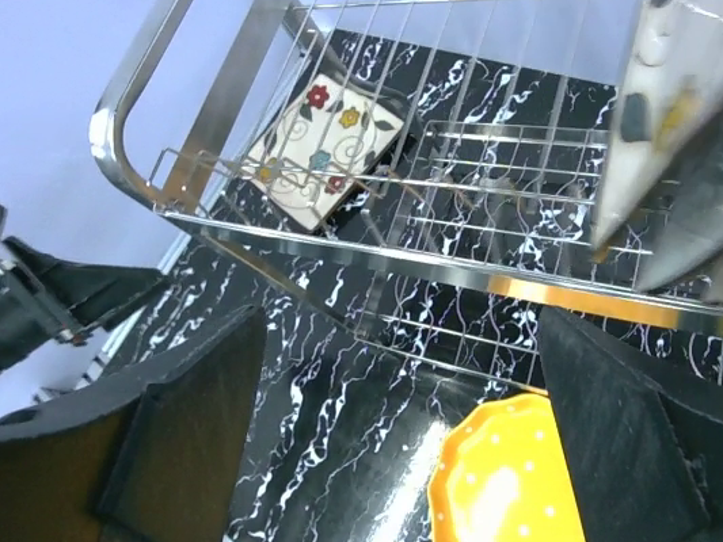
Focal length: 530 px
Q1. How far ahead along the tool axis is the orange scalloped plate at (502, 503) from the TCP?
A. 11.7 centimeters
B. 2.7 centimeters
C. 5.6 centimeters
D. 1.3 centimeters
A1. C. 5.6 centimeters

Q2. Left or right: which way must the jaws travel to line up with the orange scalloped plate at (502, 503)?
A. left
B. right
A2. B. right

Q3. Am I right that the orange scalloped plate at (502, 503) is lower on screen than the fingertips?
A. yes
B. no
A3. A. yes

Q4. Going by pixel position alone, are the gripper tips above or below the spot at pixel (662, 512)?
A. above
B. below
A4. A. above

